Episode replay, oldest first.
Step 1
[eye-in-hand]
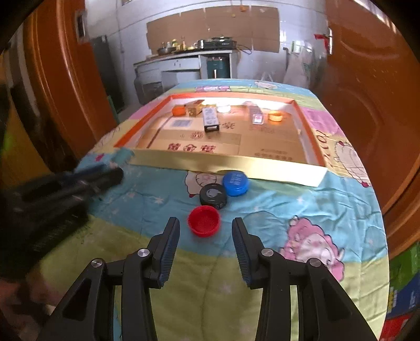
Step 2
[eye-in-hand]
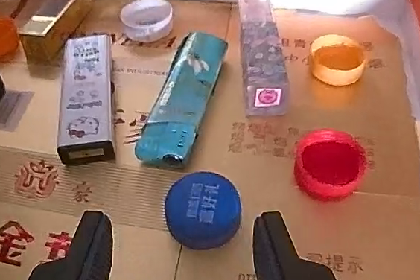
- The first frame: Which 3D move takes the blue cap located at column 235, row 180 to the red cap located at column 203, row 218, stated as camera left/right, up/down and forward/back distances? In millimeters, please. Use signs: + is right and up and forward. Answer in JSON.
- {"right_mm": -34, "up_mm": -37, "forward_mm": -20}
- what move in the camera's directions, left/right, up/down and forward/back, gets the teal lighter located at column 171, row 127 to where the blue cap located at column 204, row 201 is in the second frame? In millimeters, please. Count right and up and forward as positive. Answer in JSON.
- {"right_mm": 13, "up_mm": -27, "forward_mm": -26}
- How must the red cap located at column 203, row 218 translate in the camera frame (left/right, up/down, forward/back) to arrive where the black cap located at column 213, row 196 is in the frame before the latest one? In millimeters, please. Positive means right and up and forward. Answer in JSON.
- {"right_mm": 10, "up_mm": 21, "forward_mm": 11}
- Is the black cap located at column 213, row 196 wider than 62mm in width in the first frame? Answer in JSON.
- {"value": false}
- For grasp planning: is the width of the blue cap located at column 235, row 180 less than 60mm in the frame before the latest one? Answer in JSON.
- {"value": true}
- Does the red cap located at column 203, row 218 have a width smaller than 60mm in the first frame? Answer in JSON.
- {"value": true}
